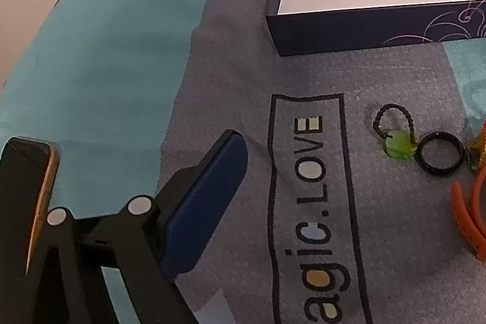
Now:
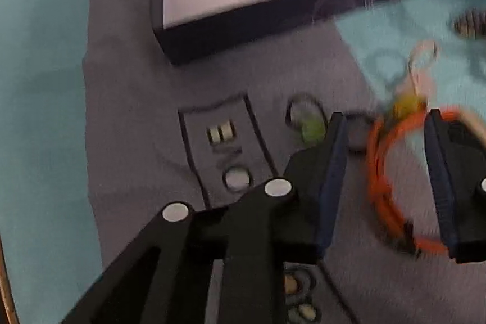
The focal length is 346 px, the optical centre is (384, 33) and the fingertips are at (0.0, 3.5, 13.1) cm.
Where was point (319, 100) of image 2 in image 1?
[411, 115]
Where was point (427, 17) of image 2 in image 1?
out of view
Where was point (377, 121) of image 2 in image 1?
[465, 146]
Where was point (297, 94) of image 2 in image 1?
[391, 105]
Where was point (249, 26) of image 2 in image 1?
[360, 32]
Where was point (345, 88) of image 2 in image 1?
[440, 109]
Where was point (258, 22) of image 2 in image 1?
[370, 30]
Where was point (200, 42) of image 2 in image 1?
[309, 39]
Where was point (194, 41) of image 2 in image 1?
[304, 36]
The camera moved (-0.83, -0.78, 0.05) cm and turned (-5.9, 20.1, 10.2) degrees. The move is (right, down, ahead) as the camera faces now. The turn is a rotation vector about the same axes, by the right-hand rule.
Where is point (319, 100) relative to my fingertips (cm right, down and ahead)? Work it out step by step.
Match in image 1: (411, 115)
Lens distortion: too large to triangulate
Estimated depth ≈ 17.2 cm
Right of the camera = (x − centre x) × depth ÷ focal length = (319 − 384) × 17.2 ÷ 346 = -3.2 cm
Down from the camera = (y − centre y) × depth ÷ focal length = (100 − 33) × 17.2 ÷ 346 = 3.3 cm
Offset = (right, down, depth) − fingertips = (-3.2, 3.3, 17.2) − (0.0, 3.5, 13.1) = (-3.2, -0.2, 4.1) cm
Between the fingers? no
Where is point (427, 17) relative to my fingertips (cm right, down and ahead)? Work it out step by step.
Match in image 1: out of view, so can't triangulate
Estimated depth ≈ 22.0 cm
Right of the camera = (x − centre x) × depth ÷ focal length = (427 − 384) × 22.0 ÷ 346 = 2.7 cm
Down from the camera = (y − centre y) × depth ÷ focal length = (17 − 33) × 22.0 ÷ 346 = -1.0 cm
Offset = (right, down, depth) − fingertips = (2.7, -1.0, 22.0) − (0.0, 3.5, 13.1) = (2.7, -4.5, 8.9) cm
Between the fingers? no
